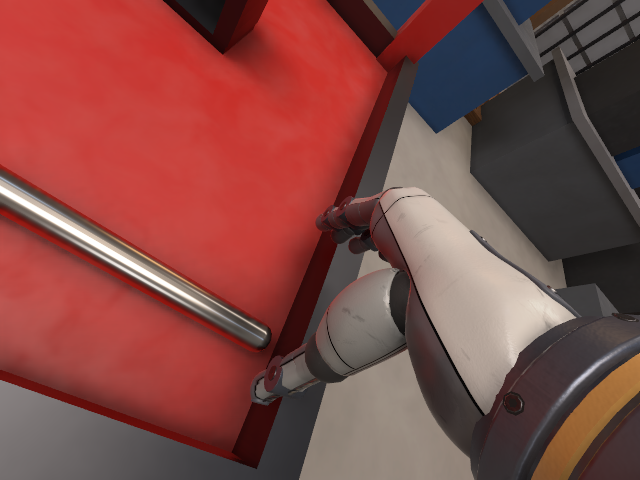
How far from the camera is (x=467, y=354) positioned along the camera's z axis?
69mm

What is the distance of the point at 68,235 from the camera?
164 mm

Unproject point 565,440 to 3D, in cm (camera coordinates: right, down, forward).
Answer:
(4.1, 3.3, 4.8)

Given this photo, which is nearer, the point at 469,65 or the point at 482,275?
the point at 482,275

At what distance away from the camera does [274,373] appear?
0.461ft

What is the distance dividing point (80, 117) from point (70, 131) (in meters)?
0.014

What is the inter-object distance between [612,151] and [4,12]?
3.262 m

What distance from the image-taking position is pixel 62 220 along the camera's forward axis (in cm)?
16.4

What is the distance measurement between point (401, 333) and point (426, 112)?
8.612 feet

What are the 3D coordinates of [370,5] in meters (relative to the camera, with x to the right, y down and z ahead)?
(0.079, -0.366, 0.459)

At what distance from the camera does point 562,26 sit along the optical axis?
3814 mm

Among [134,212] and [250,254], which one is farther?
[250,254]

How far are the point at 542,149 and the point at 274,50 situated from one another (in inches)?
105.64

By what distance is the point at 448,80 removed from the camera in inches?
83.74

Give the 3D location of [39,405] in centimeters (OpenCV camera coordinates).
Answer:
(-12.0, 7.1, 12.5)

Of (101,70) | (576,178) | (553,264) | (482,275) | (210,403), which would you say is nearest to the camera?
(482,275)

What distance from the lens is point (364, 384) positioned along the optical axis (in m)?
1.239

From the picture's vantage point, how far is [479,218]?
8.060ft

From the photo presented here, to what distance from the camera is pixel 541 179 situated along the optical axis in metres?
2.482

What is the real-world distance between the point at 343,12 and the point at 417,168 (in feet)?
5.764

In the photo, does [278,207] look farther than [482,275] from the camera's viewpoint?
Yes

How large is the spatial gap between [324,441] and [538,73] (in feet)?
7.929

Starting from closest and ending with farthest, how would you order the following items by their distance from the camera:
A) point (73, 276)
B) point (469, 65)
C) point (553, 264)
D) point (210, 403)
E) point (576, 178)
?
point (73, 276), point (210, 403), point (469, 65), point (576, 178), point (553, 264)
